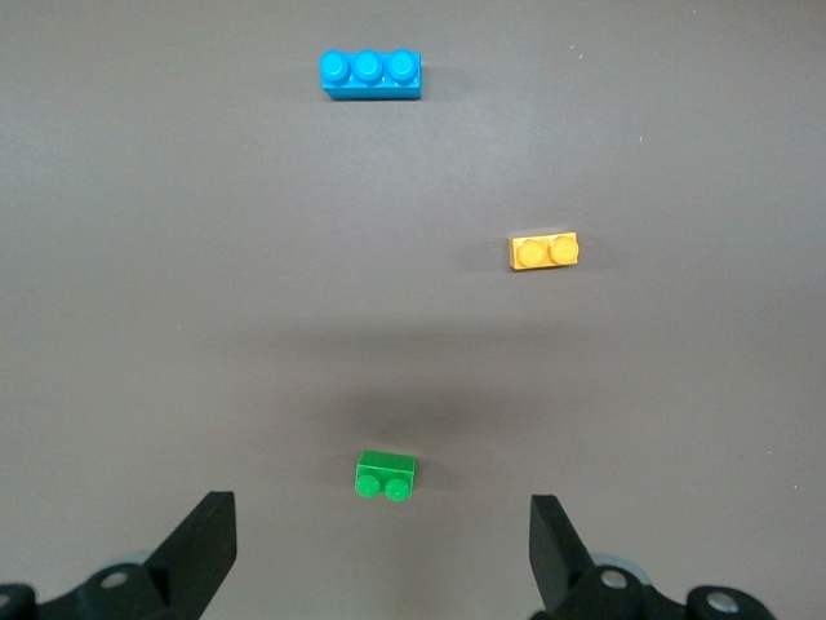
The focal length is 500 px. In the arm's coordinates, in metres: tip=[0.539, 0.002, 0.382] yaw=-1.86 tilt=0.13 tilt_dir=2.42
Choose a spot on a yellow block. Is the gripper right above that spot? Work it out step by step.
Yellow block: pixel (549, 251)
Spot straight below the gripper: (426, 299)
Error right in the picture: about 0.121 m
Error up in the picture: about 0.053 m
Picture right, in the arm's axes = (cos(yaw), sin(yaw)) = (cos(-1.86), sin(-1.86)) = (-0.285, -0.958)
Picture up, in the arm's axes = (-sin(yaw), cos(yaw)) = (0.958, -0.285)
Move = error right * picture right + error up * picture up = 0.121 * (-0.285, -0.958) + 0.053 * (0.958, -0.285) = (0.016, -0.131) m
New position = tip + move = (0.539, 0.002) + (0.016, -0.131) = (0.555, -0.129) m
Length of the move = sqrt(0.016^2 + (-0.131)^2) = 0.132 m
Lined up (within 0.02 m)? 0.132 >= 0.02, so no
